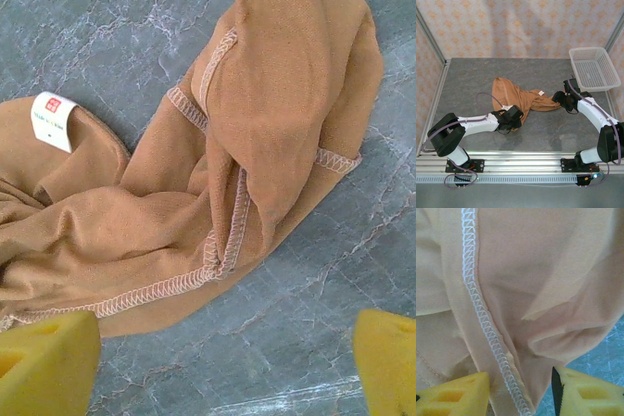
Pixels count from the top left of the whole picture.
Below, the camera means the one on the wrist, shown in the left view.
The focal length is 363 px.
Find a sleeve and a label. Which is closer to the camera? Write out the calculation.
Sleeve: at (295, 110), depth ≈ 13.7 cm
Label: at (54, 120), depth ≈ 20.3 cm
Comparison: 13.7 < 20.3
Closer to the camera: sleeve
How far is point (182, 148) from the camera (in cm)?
17.6
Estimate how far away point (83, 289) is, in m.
0.172
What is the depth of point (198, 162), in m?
0.176
